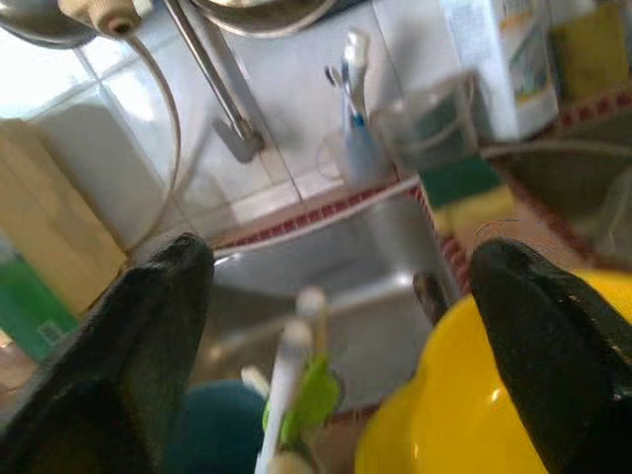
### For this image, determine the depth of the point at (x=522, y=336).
About 7.8 centimetres.

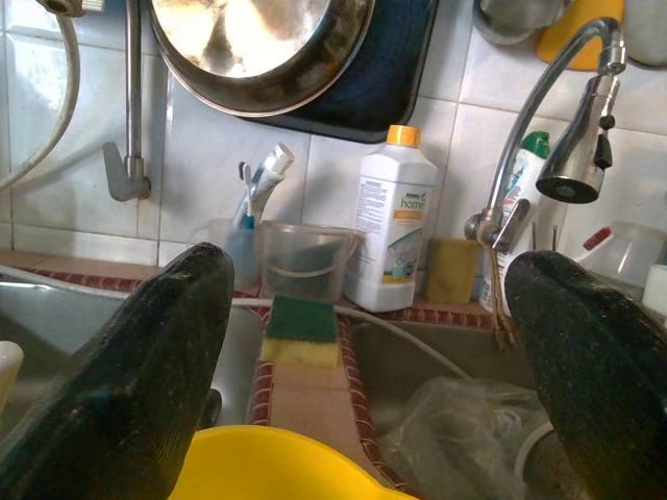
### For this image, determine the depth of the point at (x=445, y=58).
About 56.2 centimetres.

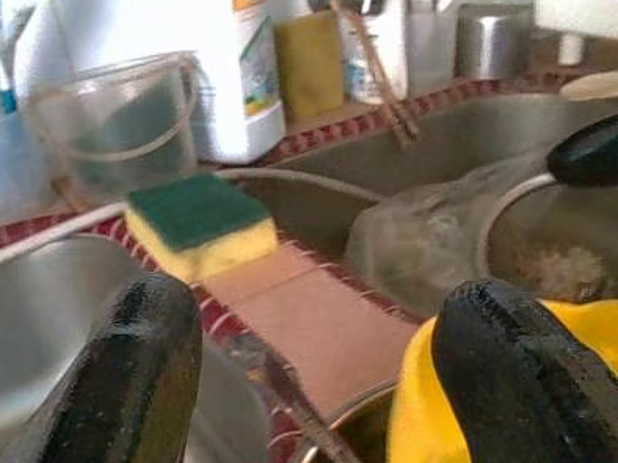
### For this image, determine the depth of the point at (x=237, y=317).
About 34.5 centimetres.

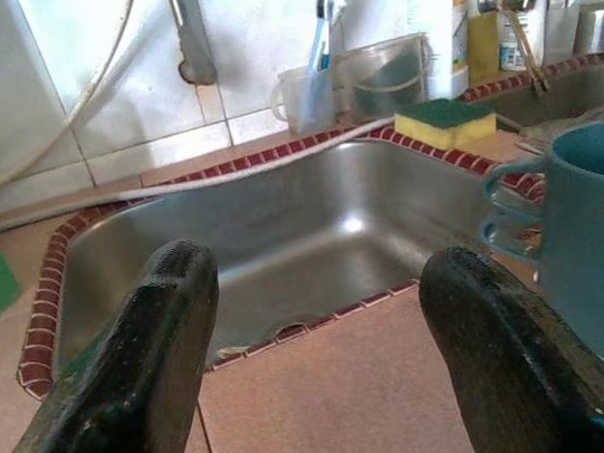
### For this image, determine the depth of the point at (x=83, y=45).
About 52.1 centimetres.

